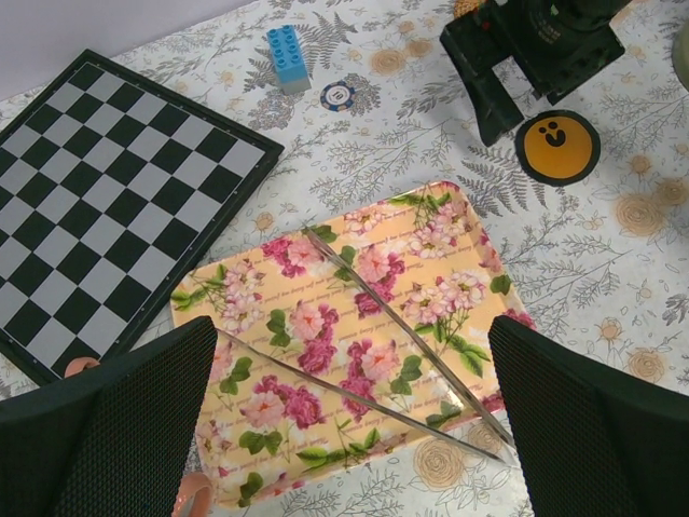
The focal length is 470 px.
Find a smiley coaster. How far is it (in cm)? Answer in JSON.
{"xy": [557, 139], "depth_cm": 46.7}
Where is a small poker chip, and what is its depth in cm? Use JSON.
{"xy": [338, 93], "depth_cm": 52.5}
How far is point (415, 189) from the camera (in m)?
0.452
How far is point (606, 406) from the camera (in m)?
0.080
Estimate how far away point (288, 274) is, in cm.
44.1
